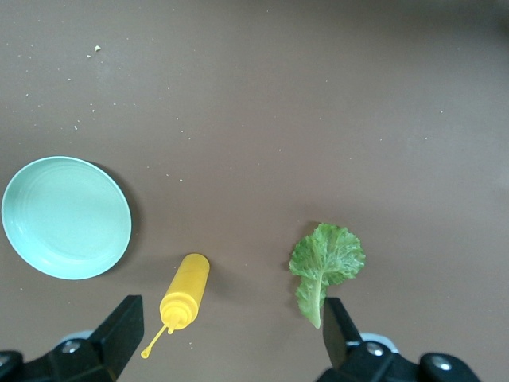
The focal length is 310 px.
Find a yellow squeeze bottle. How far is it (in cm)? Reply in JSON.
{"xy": [179, 306], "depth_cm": 37.2}
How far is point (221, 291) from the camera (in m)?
0.53
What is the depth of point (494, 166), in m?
0.50
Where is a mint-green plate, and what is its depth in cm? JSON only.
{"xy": [66, 215], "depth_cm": 49.3}
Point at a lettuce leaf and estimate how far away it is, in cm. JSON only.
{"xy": [329, 256], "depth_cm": 50.1}
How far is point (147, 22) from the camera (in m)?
0.45
